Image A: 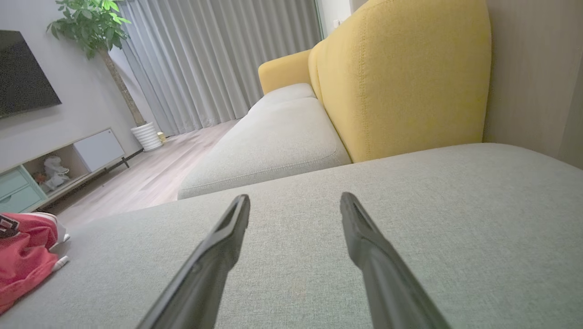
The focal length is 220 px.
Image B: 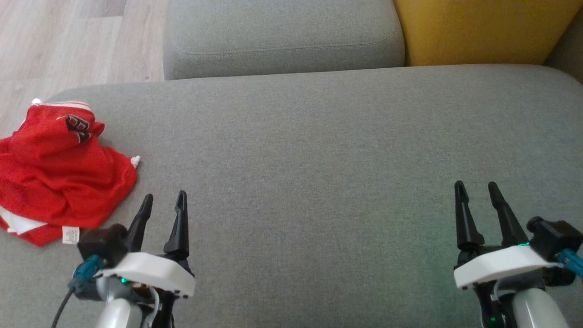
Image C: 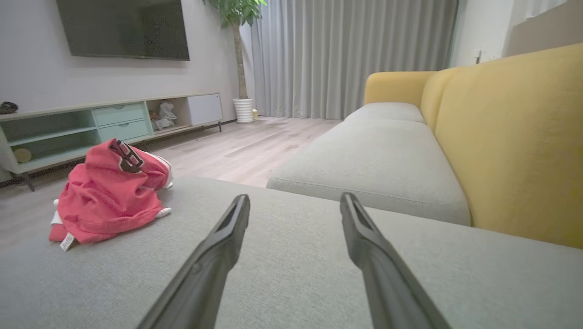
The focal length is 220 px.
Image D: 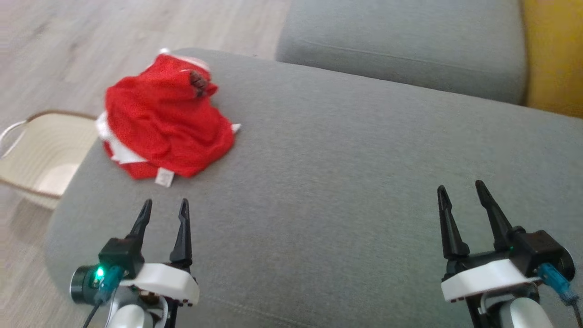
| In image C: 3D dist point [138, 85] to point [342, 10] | 288.5 cm |
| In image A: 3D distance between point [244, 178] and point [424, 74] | 51.3 cm |
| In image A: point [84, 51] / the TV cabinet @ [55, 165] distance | 161.5 cm |
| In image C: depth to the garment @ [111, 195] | 37.5 cm |
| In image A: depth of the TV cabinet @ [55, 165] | 208.4 cm |
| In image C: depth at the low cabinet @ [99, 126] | 176.3 cm |
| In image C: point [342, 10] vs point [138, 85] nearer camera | point [138, 85] |
